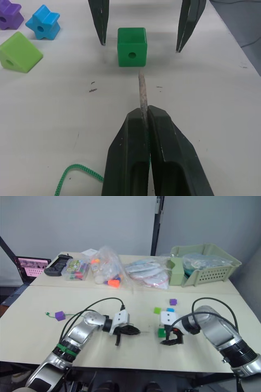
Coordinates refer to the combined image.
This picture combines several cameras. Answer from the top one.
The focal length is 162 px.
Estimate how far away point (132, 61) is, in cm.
16.5
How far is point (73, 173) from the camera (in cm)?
10.7
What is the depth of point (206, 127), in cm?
12.6
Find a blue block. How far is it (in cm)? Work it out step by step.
Position in the image: (43, 26)
Opposite edges: (35, 36), (55, 12)
Size in pixels = √((55 − 35)² + (36 − 12)²) = 31 px
Real size ≈ 3.9 cm
Depth = focal length × real size ÷ size in pixels = 162 × 3.9 ÷ 31 = 20.4 cm
